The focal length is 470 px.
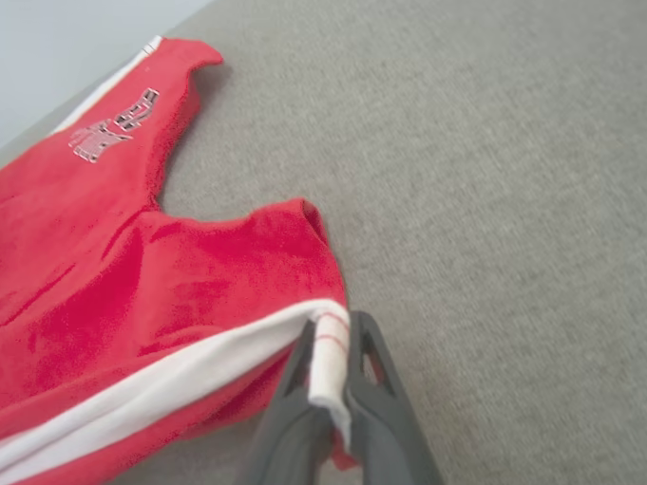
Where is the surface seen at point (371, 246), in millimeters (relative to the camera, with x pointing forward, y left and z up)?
(167, -17, -1)

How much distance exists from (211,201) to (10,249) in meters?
0.101

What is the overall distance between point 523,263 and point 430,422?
56mm

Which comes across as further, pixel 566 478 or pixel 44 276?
pixel 44 276

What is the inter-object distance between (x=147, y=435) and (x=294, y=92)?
6.62 inches

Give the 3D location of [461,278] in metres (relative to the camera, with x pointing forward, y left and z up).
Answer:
(0.146, -0.044, -0.011)

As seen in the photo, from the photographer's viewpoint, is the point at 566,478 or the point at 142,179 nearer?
the point at 566,478

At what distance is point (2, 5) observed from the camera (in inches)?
21.02

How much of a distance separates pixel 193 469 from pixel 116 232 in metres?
0.102

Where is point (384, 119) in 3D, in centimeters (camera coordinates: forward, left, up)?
(19.6, -2.5, 5.1)

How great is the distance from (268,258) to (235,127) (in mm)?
100

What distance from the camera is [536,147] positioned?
15.7 cm

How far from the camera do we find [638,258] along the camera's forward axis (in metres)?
0.126

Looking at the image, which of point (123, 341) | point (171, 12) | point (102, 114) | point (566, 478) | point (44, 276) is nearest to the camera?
point (566, 478)

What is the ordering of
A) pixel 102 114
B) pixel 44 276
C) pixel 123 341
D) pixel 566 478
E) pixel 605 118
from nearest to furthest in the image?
pixel 566 478 → pixel 605 118 → pixel 123 341 → pixel 44 276 → pixel 102 114

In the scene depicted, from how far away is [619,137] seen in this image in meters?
0.145

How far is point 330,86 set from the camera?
224 mm

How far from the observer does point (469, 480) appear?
119 millimetres

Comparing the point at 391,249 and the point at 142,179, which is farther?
the point at 142,179

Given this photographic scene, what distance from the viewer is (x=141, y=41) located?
58.1 centimetres

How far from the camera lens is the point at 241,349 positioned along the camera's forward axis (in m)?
0.123

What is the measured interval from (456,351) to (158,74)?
0.222 m

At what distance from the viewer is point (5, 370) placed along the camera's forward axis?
0.175 meters
